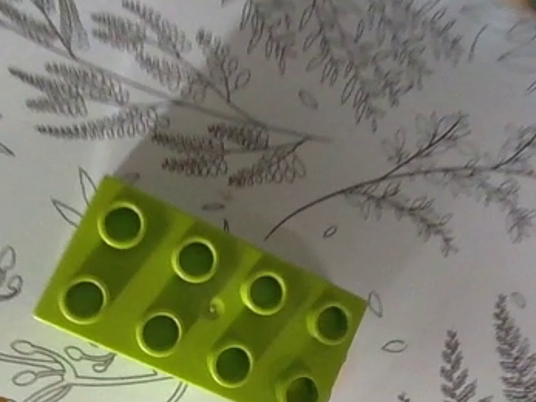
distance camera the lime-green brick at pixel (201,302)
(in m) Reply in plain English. Along the camera's viewing axis, the lime-green brick at pixel (201,302) is 0.123 meters out.
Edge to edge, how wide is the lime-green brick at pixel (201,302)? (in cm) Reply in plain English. The lime-green brick at pixel (201,302) has a width of 3.0 centimeters.
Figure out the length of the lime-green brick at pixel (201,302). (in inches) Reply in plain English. The overall length of the lime-green brick at pixel (201,302) works out to 2.4 inches.
